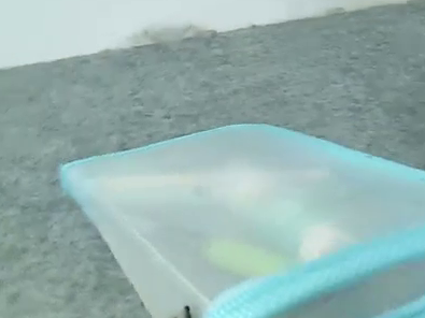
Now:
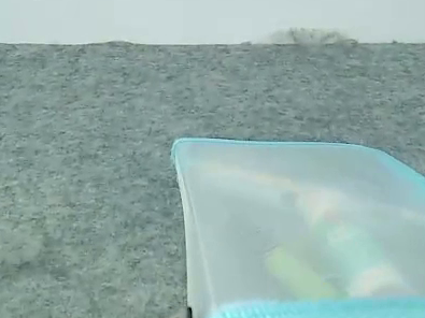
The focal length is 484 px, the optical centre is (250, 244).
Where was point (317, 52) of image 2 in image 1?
[178, 47]
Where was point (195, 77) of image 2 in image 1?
[57, 94]
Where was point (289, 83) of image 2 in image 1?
[154, 82]
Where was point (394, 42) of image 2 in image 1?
[253, 26]
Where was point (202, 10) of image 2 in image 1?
[53, 24]
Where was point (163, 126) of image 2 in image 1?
[28, 150]
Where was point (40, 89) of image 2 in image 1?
out of view
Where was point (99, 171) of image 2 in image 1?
out of view
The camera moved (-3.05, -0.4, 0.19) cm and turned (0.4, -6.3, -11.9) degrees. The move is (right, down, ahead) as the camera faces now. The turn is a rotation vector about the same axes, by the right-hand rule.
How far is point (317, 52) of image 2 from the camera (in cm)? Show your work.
Match in image 1: (178, 47)
Lens distortion: small
Corrected for the turn = (178, 47) rotated by (-0.4, 6.3, 11.9) degrees = (273, 47)
Disparity in x = 273 - 317 = -44 px
Pixels from centre = 273 - 250 = 23 px
Depth = (focal length * move right - pixels from centre * move ahead) / disparity = (484 * (-3.05) - 23 * 0.19) / (-44) = (-1476.2 - 4.37) / (-44) = -1480.57 / (-44) = 33.6 cm
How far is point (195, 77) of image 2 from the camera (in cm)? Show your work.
Match in image 1: (57, 94)
Lens distortion: small
Corrected for the turn = (57, 94) rotated by (-0.4, 6.3, 11.9) degrees = (149, 73)
Disparity in x = 149 - 195 = -46 px
Pixels from centre = 149 - 250 = -101 px
Depth = (focal length * move right - pixels from centre * move ahead) / disparity = (484 * (-3.05) - (-101) * 0.19) / (-46) = (-1476.2 - (-19.19)) / (-46) = -1457.01 / (-46) = 31.7 cm
